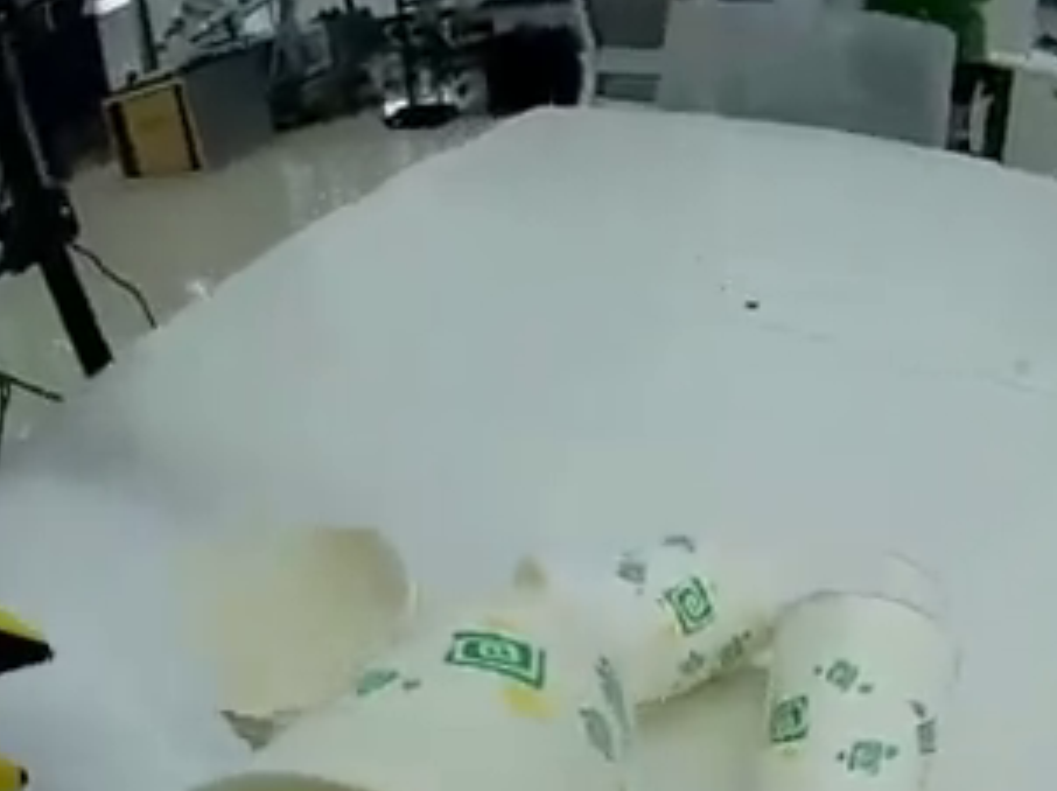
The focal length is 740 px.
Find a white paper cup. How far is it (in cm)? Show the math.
Position in the image: (684, 607)
Opposite edges: (642, 548), (668, 696)
Size in pixels = sqrt((668 - 642)^2 + (696 - 548)^2) = 150 px
True size ≈ 5.5 cm
Distance = focal length * true size / size in pixels = 740 * 5.5 / 150 = 27.1 cm
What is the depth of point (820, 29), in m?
0.897
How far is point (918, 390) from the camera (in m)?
0.445
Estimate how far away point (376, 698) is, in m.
0.101
